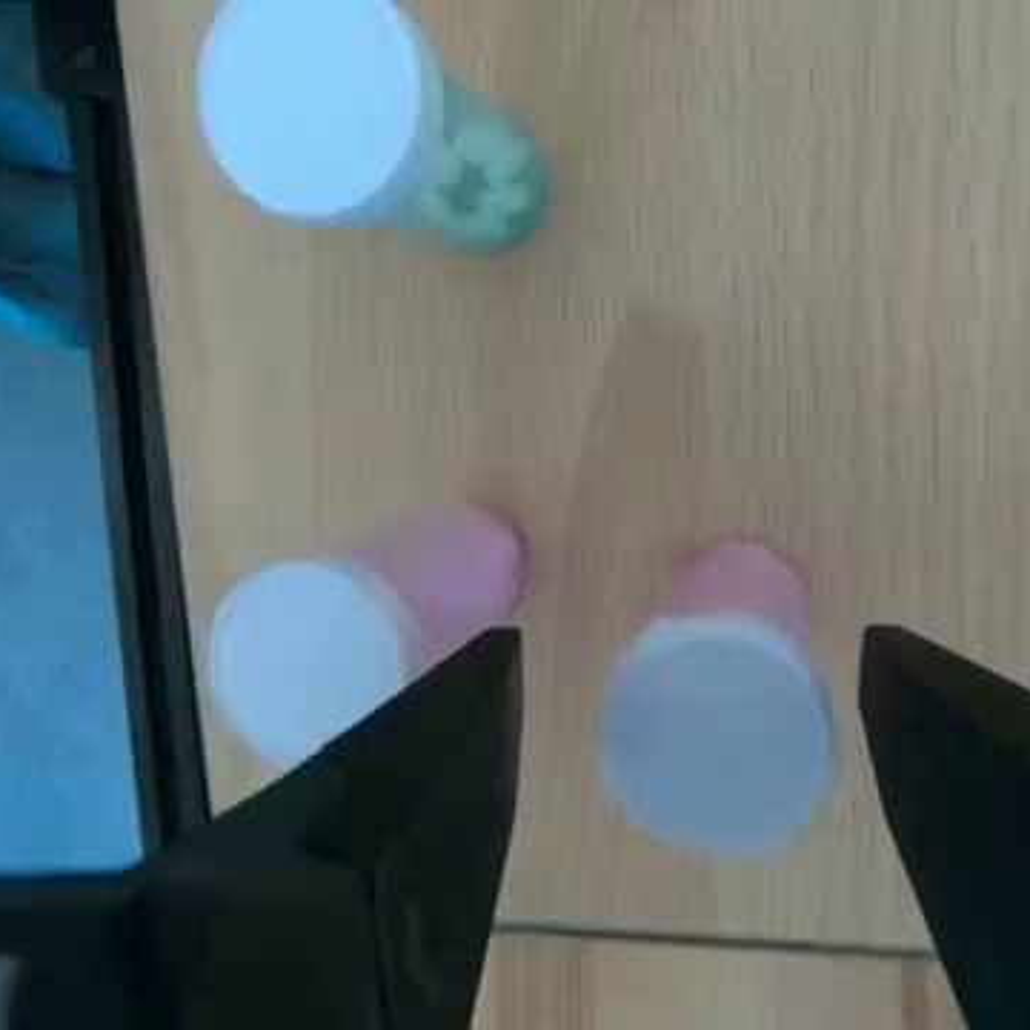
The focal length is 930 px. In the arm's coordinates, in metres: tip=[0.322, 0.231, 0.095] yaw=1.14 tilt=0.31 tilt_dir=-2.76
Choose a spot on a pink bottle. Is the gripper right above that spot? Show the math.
Pink bottle: pixel (713, 702)
Going straight down, the gripper lands at: (713, 672)
Gap right in the picture ≈ 0.001 m
Gap up in the picture ≈ 0.000 m
Picture right, in the arm's axes = (cos(yaw), sin(yaw)) = (cos(1.14), sin(1.14)) = (0.418, 0.909)
Picture up, in the arm's axes = (-sin(yaw), cos(yaw)) = (-0.909, 0.418)
Move = gap right * picture right + gap up * picture up = 0.001 * (0.418, 0.909) + 0.000 * (-0.909, 0.418) = (0.000, 0.001) m
Target = tip + move = (0.322, 0.231) + (0.000, 0.001) = (0.322, 0.232) m
Length of the move = sqrt(0.000^2 + 0.001^2) = 0.001 m
Lined up (within 0.02 m)? 0.001 < 0.02, so yes
